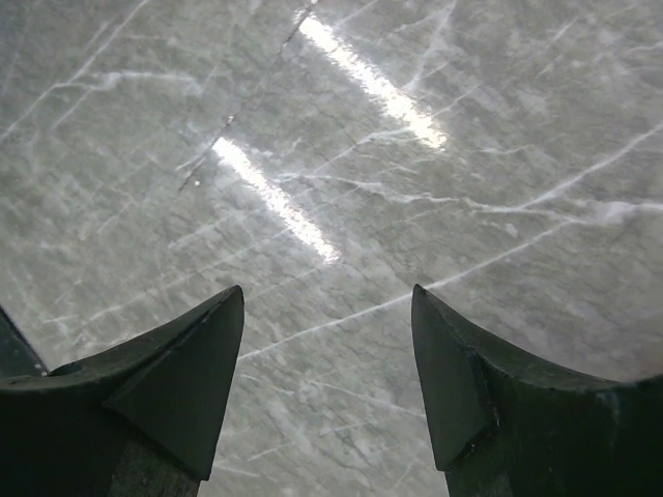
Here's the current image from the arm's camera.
Depth estimate for the spot at pixel (115, 62), please. Report lengths in millimetres. Roughly is fine. Say it as you would aloud. three hundred thirty-five millimetres
Range to the spot at pixel (487, 145) in millimetres? Roughly is fine. Say it as you would aloud. two hundred forty-eight millimetres
Compute the norm of the vector from the spot at pixel (487, 145) to the spot at pixel (115, 62). Report lengths in millimetres. Roughly is fine. Say it as you would aloud. three hundred four millimetres
how far away is the spot at pixel (242, 226) from the camera in this shot
Report lengths in millimetres. Roughly is fine. Say it as you would aloud. three hundred eight millimetres
I'd like the distance from the camera to the spot at pixel (359, 241). Report lengths in millimetres. Roughly is fine. Say it as you would aloud. two hundred eighty millimetres
How far into the scene is the spot at pixel (637, 136), counting from the camera in millimetres? Roughly is fine. Say it as you would aloud. two hundred twenty-two millimetres
Distance of the spot at pixel (412, 119) from camera < 130 millimetres? Reply YES or NO. NO
What is the distance between the camera and the spot at pixel (524, 38) in millimetres? Roughly is fine. Say it as you would aloud. two hundred thirty-six millimetres
